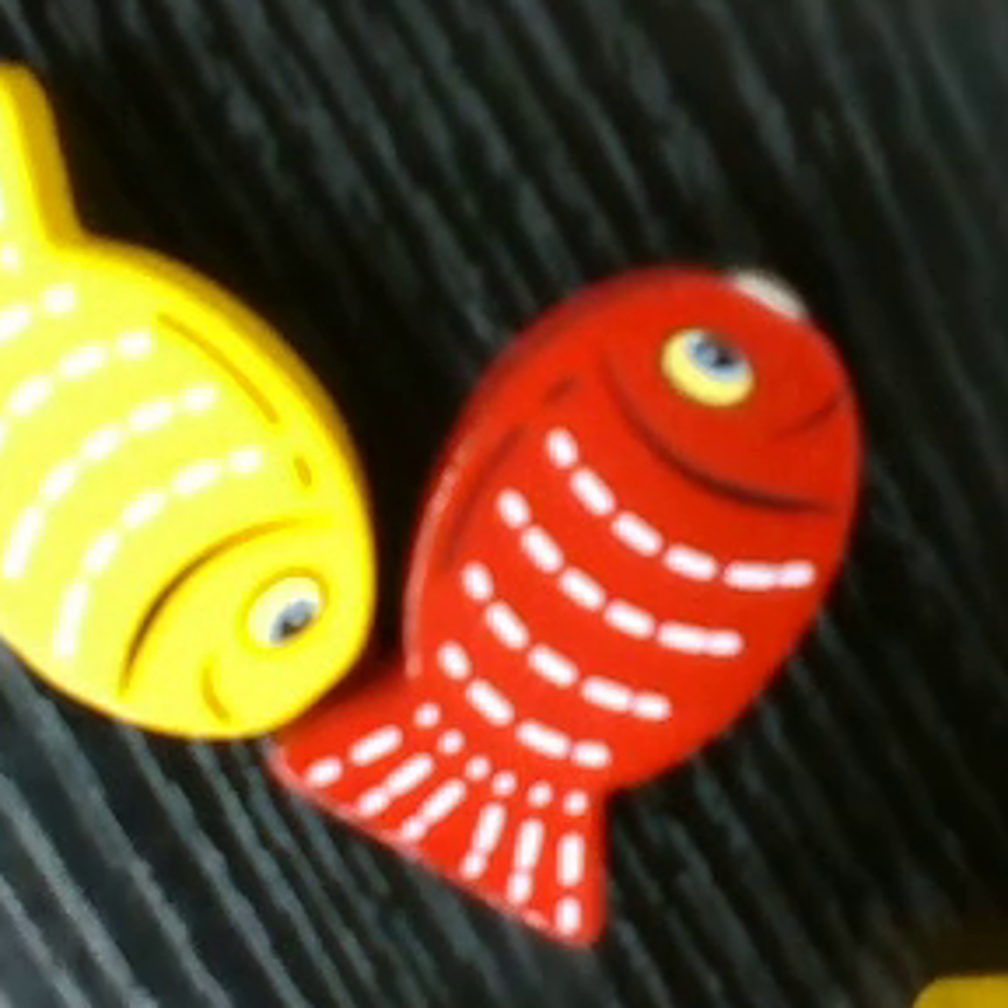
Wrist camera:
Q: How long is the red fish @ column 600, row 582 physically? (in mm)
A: Around 40 millimeters.
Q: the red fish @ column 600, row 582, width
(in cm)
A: Around 2.3 centimeters.
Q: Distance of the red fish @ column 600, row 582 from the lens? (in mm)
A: Around 126 millimeters.
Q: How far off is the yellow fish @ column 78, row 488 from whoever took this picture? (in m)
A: Around 0.125 meters.
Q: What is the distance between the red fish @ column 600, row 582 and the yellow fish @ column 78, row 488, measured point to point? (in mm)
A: Around 31 millimeters.
